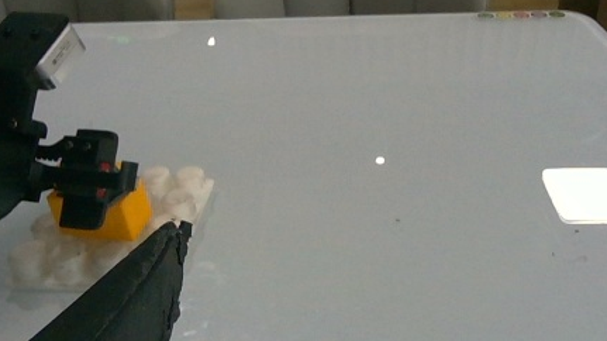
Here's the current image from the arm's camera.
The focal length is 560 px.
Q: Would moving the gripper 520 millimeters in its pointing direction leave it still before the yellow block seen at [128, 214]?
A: no
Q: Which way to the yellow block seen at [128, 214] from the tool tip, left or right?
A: left
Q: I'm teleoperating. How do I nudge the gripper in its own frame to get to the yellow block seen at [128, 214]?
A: left 172 millimeters, down 217 millimeters, forward 247 millimeters
